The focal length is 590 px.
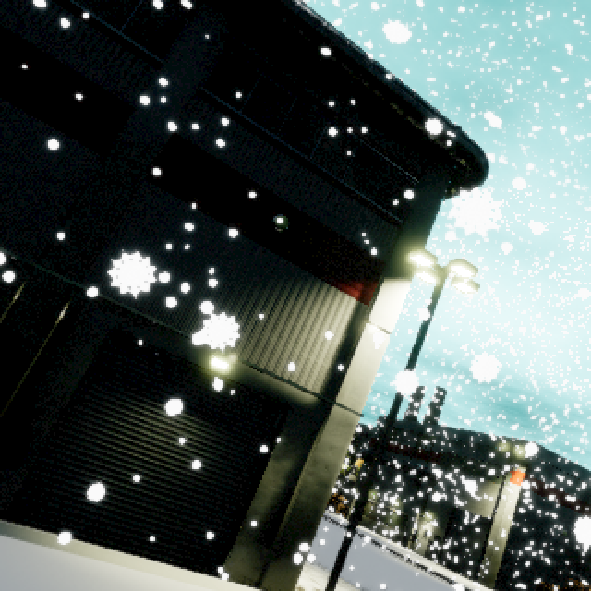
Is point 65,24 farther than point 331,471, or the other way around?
point 331,471

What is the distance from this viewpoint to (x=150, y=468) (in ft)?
50.1

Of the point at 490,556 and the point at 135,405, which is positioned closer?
the point at 135,405

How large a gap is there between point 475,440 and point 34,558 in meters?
43.8

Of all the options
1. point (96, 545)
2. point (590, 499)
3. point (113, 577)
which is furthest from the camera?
point (590, 499)

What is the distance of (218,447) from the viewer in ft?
52.2

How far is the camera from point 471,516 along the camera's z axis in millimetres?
47120

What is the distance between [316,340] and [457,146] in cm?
746

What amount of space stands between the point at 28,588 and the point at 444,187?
1476 centimetres

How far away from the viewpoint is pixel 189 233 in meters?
15.7

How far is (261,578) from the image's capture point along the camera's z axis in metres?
15.6

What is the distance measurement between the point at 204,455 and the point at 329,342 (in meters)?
4.36

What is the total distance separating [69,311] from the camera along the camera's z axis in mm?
14524

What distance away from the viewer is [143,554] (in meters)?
15.1

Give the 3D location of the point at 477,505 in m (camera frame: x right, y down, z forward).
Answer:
(14.92, 16.88, 46.63)

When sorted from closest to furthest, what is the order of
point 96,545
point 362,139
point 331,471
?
point 96,545, point 331,471, point 362,139

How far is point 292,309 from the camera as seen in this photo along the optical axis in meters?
16.6

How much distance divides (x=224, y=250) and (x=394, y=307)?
5.30 m

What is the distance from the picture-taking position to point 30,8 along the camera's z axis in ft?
48.1

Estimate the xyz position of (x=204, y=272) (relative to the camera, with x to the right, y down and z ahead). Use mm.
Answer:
(-2169, -633, 15753)

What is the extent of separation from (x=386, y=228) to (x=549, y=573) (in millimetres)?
38935

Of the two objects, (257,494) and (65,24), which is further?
(257,494)

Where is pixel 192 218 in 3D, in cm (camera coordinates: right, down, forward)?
(-245, -200, 1574)
